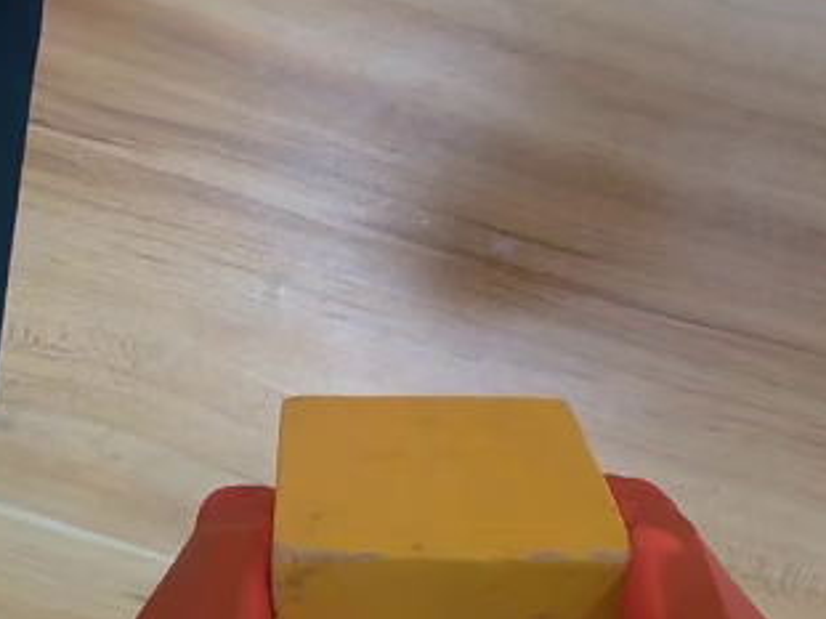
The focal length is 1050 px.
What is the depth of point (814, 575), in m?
0.241
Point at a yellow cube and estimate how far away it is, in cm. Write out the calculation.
Location: (447, 527)
Endpoints: (274, 585), (620, 585)
Apparent span = 620 - 274 = 346 px
Actual span ~ 4.1 cm
Depth = focal length * actual span / apparent span = 1050 * 4.1 / 346 = 12.4 cm
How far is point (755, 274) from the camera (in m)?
0.214
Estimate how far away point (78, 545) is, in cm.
26.5
